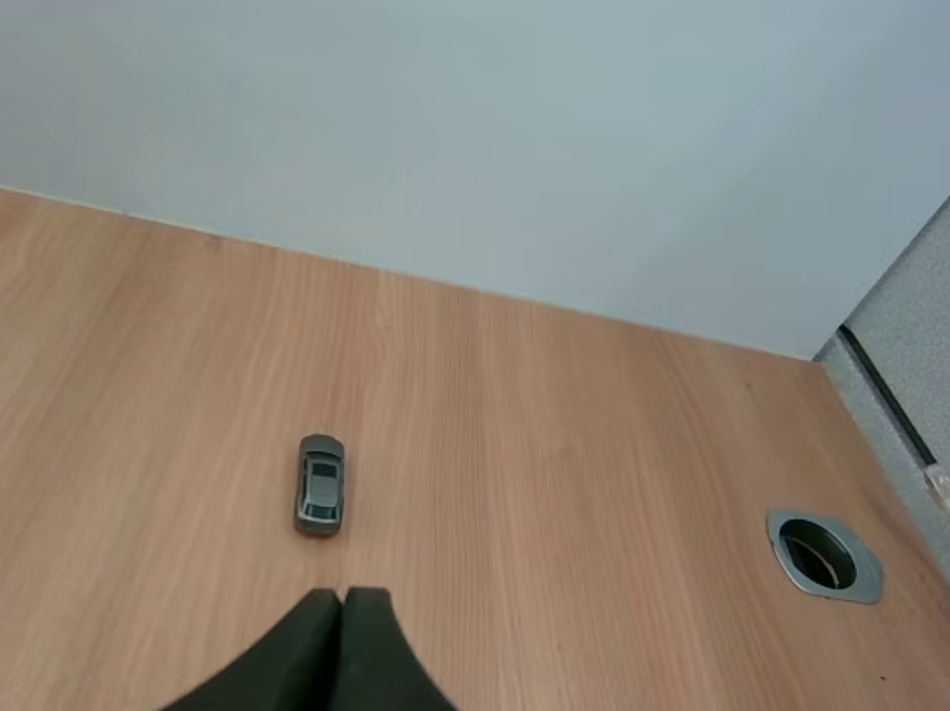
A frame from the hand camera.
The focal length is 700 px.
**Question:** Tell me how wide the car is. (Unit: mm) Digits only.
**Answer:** 24

